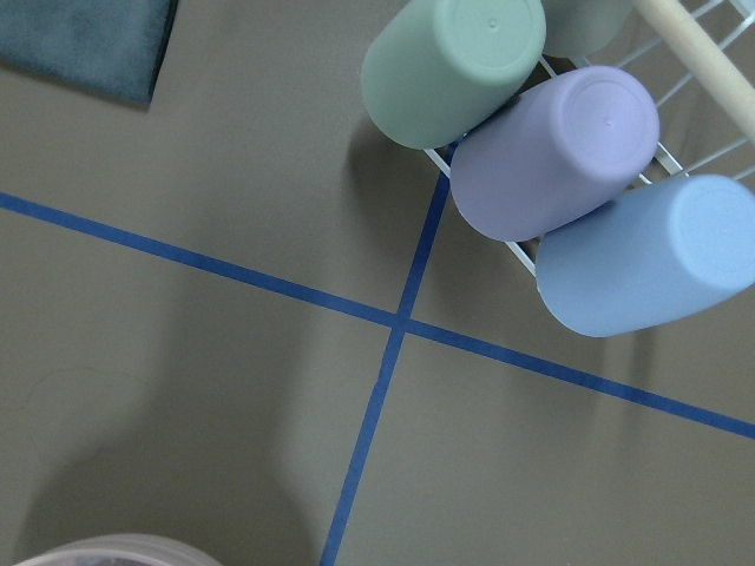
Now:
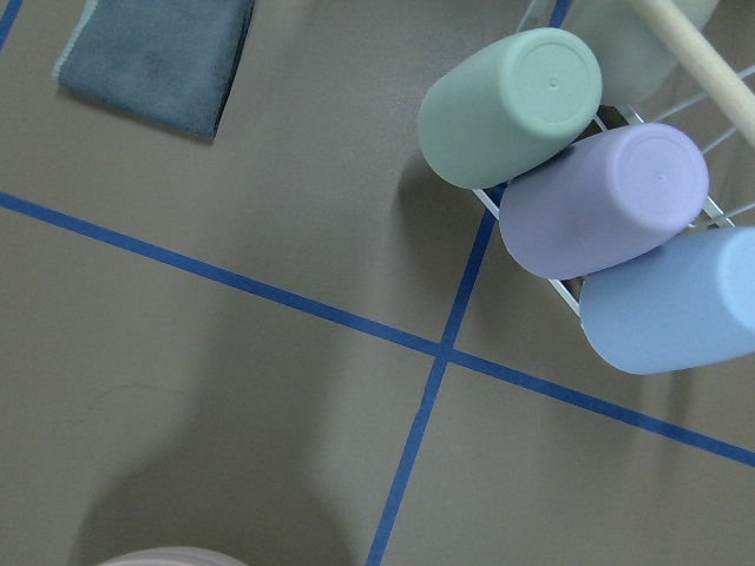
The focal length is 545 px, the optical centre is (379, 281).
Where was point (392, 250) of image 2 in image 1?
[343, 218]
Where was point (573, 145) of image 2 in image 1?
[521, 95]
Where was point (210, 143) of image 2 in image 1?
[146, 108]
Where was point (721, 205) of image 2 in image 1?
[680, 161]
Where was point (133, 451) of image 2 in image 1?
[77, 437]
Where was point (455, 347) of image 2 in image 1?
[413, 317]
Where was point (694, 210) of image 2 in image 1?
[644, 157]
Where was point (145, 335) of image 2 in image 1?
[84, 316]
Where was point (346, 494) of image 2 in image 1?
[303, 473]
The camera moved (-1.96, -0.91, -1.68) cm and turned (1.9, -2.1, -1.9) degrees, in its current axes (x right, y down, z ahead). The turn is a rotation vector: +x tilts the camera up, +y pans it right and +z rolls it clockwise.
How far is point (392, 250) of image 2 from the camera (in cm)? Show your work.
In image 1: (343, 218)
Lens distortion: small
With the camera's turn undone = (343, 218) rotated by (-1.9, 2.1, 1.9) degrees = (365, 236)
Parallax in x = 365 - 392 = -27 px
Pixels from centre = 365 - 379 = -14 px
Depth = (focal length * move right - pixels from centre * move ahead) / parallax = (545 * (-1.96) - (-14) * (-1.68)) / (-27) = (-1068.2 - 23.52) / (-27) = -1091.72 / (-27) = 40.4 cm
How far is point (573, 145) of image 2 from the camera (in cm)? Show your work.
In image 1: (521, 95)
Lens distortion: small
With the camera's turn undone = (521, 95) rotated by (-1.9, 2.1, 1.9) degrees = (547, 118)
Parallax in y = 118 - 145 = -27 px
Pixels from centre = 118 - 281 = -163 px
Depth = (focal length * move down - pixels from centre * move ahead) / parallax = (545 * (-0.91) - (-163) * (-1.68)) / (-27) = (-495.95 - 273.84) / (-27) = -769.79 / (-27) = 28.5 cm
